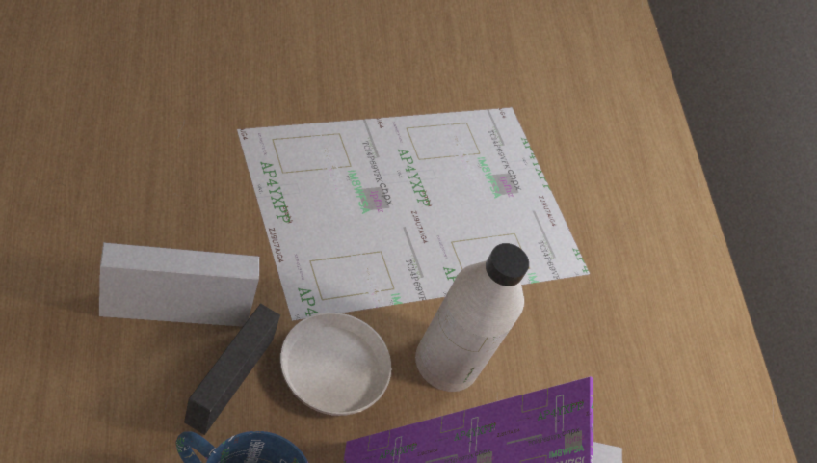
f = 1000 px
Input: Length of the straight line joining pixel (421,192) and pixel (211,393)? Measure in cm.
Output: approximately 31.4 cm
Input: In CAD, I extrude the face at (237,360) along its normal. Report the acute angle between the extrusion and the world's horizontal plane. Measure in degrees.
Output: approximately 90 degrees
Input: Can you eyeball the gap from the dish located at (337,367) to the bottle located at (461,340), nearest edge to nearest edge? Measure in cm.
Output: approximately 2.7 cm
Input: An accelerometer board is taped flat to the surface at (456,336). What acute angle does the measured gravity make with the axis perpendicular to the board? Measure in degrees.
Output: approximately 90 degrees
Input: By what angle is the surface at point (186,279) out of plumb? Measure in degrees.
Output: approximately 0 degrees
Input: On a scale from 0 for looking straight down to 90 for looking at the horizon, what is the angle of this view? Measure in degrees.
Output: approximately 38 degrees
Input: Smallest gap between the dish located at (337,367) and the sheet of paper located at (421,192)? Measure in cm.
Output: approximately 0.9 cm
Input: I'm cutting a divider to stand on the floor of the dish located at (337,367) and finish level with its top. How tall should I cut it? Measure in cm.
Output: approximately 1.1 cm
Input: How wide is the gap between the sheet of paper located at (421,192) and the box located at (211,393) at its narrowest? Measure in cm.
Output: approximately 2.6 cm
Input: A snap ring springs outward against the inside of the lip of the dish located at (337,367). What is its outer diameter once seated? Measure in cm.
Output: approximately 9.0 cm
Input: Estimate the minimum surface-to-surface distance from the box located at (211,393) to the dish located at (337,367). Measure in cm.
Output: approximately 1.0 cm
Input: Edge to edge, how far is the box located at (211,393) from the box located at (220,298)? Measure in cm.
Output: approximately 0.6 cm
